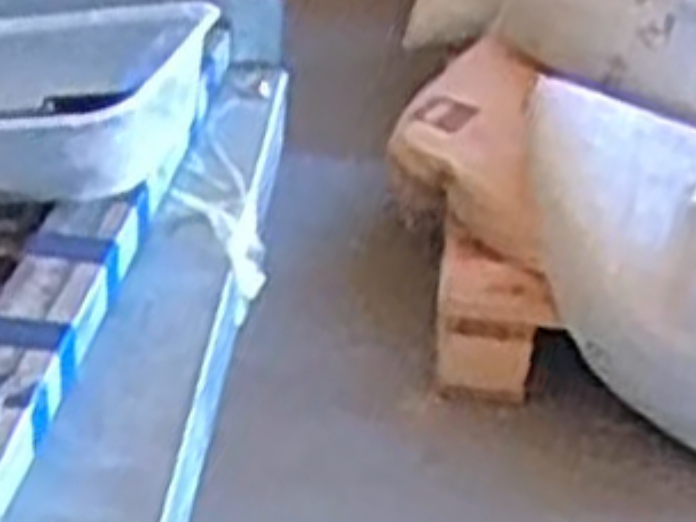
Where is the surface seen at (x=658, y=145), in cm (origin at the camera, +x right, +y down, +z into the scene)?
(35.5, -13.2, 202.1)

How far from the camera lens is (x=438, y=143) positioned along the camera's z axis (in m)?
2.135

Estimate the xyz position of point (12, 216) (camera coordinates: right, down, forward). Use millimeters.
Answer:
(-124, -17, 633)

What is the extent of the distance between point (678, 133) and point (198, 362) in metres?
1.590

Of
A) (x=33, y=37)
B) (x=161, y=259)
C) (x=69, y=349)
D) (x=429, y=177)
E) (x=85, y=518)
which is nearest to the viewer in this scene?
(x=85, y=518)

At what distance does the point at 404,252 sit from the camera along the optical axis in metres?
2.133

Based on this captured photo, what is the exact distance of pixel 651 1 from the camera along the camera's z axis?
2077 mm

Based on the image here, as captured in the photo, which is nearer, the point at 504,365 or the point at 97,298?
the point at 97,298

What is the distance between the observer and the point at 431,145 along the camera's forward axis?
2139mm

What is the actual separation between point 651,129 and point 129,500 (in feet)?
5.340

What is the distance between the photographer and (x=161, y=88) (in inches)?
24.94

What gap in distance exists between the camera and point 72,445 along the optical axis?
0.529 m

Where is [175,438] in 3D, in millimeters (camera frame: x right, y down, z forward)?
(-53, 54, 526)

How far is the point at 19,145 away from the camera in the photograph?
62.9 cm

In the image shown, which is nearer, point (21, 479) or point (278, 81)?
point (21, 479)

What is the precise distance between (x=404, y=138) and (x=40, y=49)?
150.0cm

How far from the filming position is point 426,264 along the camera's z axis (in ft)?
6.964

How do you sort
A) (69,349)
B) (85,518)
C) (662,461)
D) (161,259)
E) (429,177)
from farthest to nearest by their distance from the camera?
(429,177), (662,461), (161,259), (69,349), (85,518)

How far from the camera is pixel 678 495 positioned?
6.319 feet

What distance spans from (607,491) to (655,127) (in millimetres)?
456

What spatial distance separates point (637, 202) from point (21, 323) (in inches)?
56.73

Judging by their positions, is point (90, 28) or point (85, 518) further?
point (90, 28)

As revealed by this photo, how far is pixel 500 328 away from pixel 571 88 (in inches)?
11.52
